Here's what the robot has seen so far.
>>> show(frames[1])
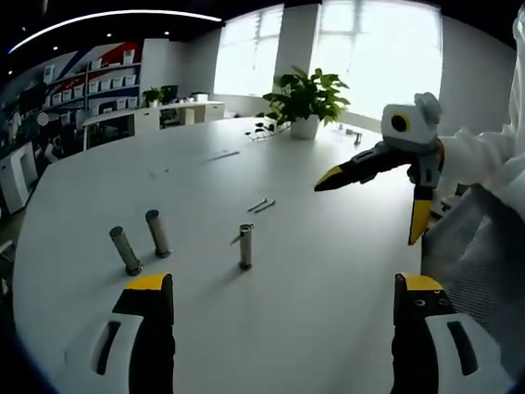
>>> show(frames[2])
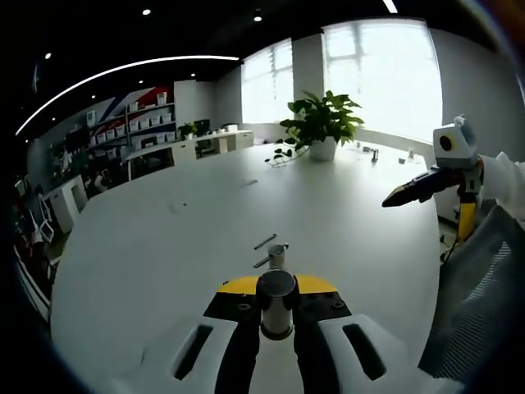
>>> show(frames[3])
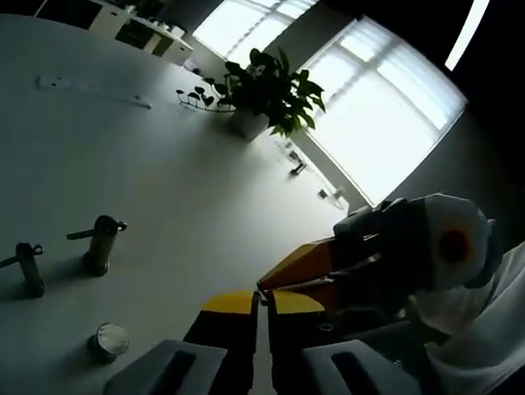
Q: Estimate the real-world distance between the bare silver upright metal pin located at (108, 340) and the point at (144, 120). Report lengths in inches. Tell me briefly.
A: The distance is about 16.6 in.
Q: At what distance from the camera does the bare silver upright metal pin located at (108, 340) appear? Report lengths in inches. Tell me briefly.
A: Somewhere near 3.1 in.
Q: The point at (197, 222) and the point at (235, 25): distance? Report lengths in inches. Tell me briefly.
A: That's roughly 151.0 in.
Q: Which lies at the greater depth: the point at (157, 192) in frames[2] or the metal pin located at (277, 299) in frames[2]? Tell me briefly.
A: It's the point at (157, 192) in frames[2].
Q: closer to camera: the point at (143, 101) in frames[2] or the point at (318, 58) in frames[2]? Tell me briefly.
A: The point at (318, 58) in frames[2], I think.
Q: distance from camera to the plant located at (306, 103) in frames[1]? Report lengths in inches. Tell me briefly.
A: Its depth is about 30.9 in.
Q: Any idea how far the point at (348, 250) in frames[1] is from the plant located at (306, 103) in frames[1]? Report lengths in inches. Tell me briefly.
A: I get 28.1 in.
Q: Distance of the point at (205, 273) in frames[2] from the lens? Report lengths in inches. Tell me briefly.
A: Maybe 9.4 in.
